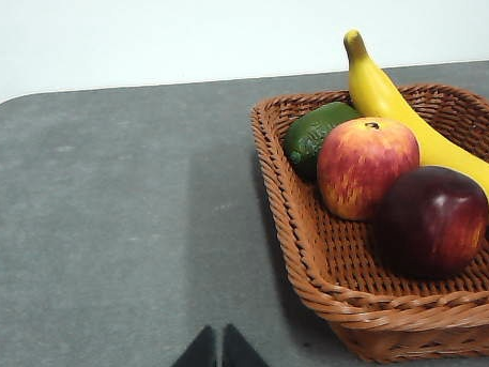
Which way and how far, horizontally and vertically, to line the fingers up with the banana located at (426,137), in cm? 15.5cm to the right; 0.2cm up
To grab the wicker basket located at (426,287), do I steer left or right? right
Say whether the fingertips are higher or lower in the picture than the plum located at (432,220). lower
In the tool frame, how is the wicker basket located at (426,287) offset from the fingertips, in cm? 12.3cm to the right; 6.8cm down; 15.7cm forward
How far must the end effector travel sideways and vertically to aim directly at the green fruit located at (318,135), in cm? 7.7cm to the right; 0.1cm up
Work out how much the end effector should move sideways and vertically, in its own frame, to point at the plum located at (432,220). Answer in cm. 11.7cm to the right; 2.3cm down
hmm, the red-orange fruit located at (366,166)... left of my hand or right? right
